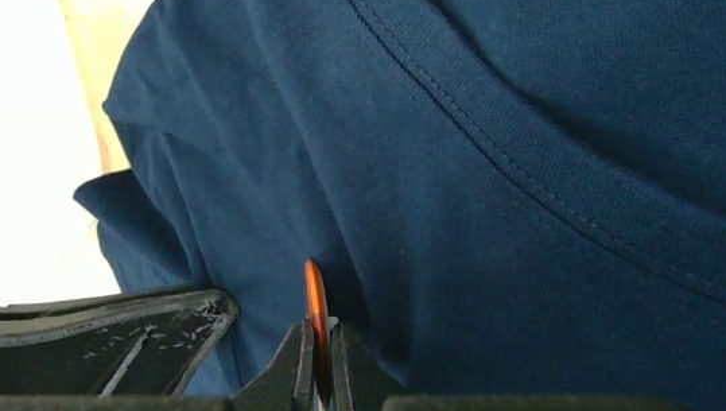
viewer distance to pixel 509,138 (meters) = 0.10
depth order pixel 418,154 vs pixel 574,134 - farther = pixel 418,154
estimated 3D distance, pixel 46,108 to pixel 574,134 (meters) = 0.27
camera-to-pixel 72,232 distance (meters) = 0.31
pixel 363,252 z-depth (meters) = 0.14
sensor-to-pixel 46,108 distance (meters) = 0.28
